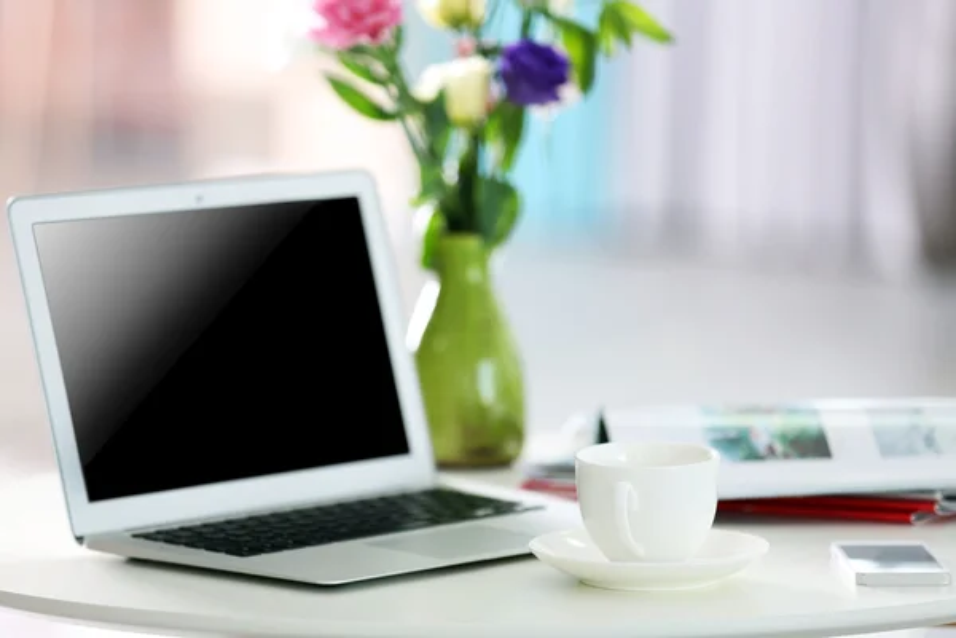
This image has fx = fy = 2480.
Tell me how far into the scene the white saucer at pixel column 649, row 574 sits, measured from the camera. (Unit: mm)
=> 1416 mm
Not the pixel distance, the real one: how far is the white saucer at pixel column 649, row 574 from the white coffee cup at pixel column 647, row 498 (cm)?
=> 4.4 cm
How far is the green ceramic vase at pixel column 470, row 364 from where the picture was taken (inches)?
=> 75.2 in
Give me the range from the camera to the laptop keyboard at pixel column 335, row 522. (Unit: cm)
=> 161.7 cm
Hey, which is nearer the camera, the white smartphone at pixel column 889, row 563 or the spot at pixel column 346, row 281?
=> the white smartphone at pixel column 889, row 563
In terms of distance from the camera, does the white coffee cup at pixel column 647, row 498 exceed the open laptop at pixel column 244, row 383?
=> no
